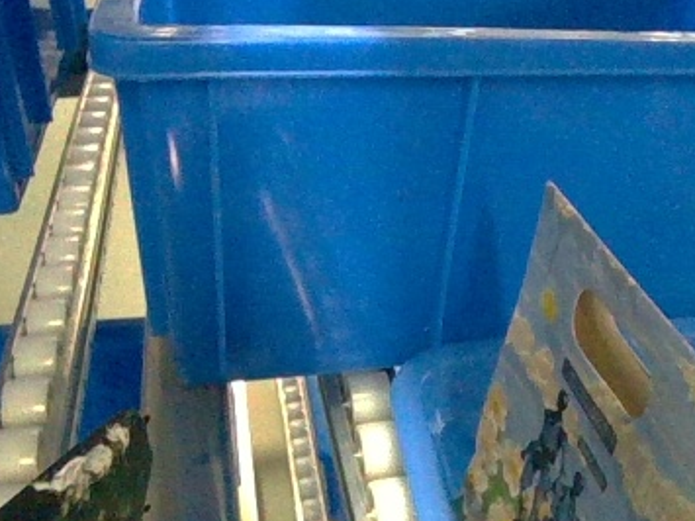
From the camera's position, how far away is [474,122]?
0.318 meters

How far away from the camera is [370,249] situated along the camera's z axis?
347mm

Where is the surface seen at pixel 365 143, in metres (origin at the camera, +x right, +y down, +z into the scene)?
(0.008, -0.046, 0.316)

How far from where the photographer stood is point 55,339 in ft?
1.516

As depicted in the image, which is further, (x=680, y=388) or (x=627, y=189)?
(x=627, y=189)

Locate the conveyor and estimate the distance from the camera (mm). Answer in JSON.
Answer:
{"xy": [55, 296], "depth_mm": 506}

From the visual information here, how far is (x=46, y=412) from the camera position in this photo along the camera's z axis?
414mm

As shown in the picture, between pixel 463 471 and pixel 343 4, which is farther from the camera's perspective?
pixel 343 4

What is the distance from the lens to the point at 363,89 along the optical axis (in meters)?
0.302

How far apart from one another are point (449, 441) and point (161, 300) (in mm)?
150

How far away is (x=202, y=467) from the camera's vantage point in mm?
341

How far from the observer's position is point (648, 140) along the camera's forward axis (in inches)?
13.46

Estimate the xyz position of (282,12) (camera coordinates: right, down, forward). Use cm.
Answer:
(-4.8, -19.0, 61.0)

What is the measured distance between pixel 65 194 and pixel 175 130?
13.55 inches

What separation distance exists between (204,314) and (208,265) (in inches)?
1.05

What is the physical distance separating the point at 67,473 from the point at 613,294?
0.563 ft

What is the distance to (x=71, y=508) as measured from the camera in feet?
0.268

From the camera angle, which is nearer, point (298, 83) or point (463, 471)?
point (298, 83)
